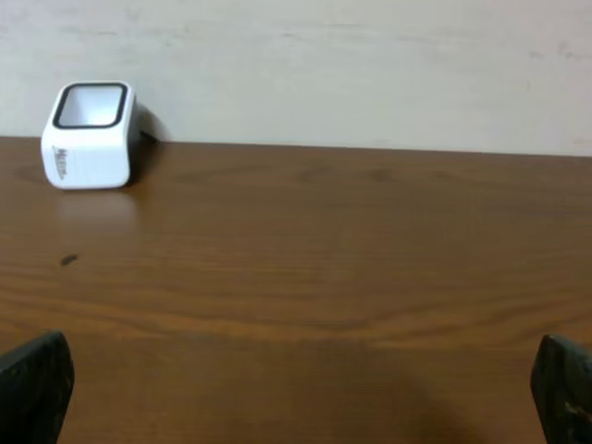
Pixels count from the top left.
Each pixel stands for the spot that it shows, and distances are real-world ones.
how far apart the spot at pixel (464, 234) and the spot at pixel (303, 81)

Around 274 mm

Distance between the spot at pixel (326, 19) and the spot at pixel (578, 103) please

Around 335 mm

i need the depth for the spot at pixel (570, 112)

Around 572 mm

